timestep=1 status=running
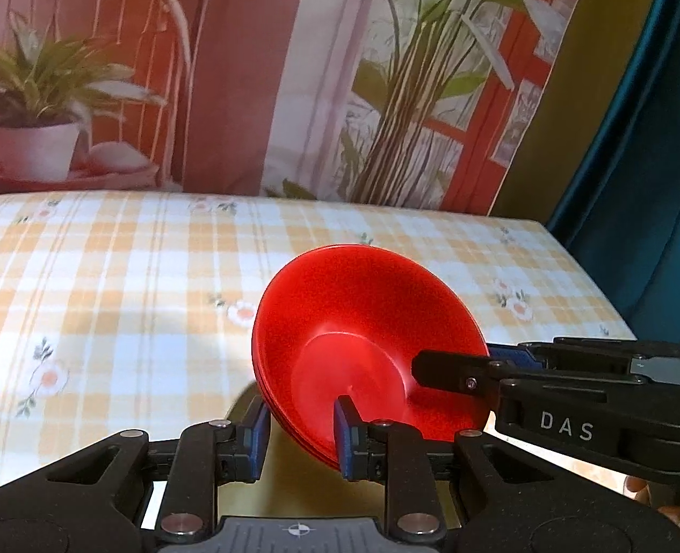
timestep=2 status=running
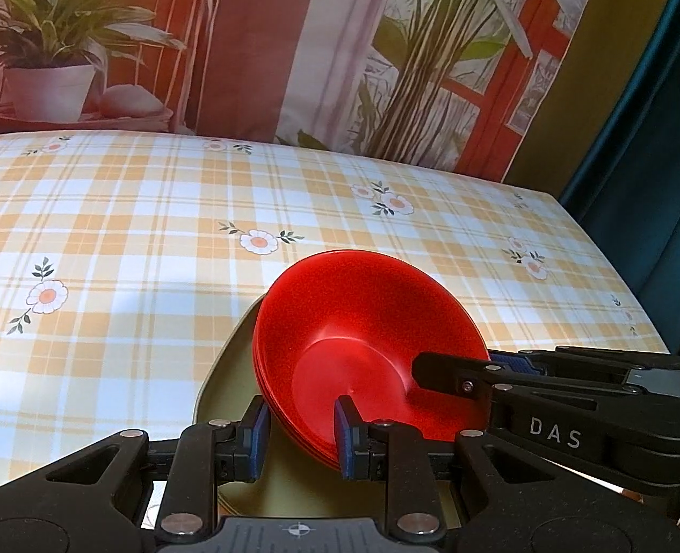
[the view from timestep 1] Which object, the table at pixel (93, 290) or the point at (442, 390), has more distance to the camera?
the table at pixel (93, 290)
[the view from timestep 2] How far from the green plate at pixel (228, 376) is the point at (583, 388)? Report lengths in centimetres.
15.3 centimetres
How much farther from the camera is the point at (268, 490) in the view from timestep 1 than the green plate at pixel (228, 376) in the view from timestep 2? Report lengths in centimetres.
4.9 centimetres
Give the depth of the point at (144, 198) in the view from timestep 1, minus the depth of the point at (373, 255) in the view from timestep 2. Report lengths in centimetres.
22.4 centimetres
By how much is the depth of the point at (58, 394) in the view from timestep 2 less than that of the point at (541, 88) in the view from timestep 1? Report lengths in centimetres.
35.8 centimetres
